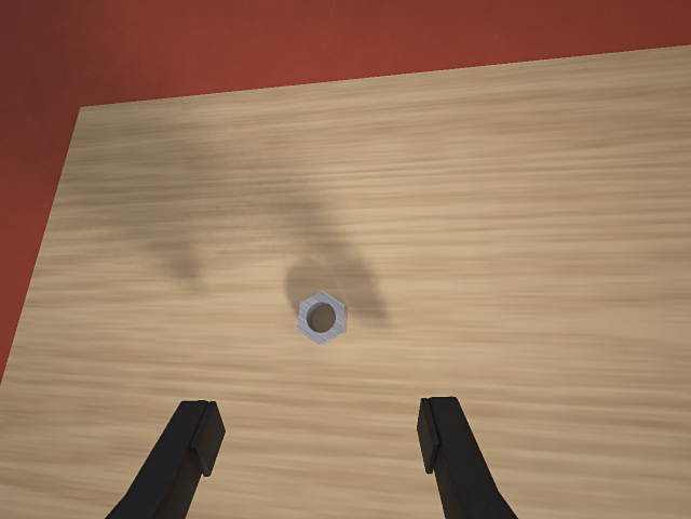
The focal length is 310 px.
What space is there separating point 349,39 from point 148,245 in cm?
15.9

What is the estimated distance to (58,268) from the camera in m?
0.17

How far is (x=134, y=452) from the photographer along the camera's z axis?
13.8cm

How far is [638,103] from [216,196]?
0.21 meters

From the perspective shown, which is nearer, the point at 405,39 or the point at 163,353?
the point at 163,353

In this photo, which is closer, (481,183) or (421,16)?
(481,183)

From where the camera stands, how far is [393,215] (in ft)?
0.48

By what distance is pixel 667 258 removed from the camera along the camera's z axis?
4.92 inches

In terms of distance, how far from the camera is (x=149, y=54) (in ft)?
0.66

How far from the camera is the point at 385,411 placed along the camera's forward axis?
12.7 cm

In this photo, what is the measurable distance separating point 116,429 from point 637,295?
0.748ft

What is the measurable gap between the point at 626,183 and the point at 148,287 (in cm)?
22.6

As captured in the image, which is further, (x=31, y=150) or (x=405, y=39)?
(x=31, y=150)

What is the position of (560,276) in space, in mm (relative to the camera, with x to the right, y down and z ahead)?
(89, 7, 129)

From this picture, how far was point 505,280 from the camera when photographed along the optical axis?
13.2 centimetres

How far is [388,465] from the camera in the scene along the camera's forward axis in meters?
0.12

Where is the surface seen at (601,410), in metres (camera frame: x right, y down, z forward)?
(0.094, 0.055, 0.116)

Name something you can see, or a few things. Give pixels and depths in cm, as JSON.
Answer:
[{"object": "nut", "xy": [309, 313], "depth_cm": 13.5}]
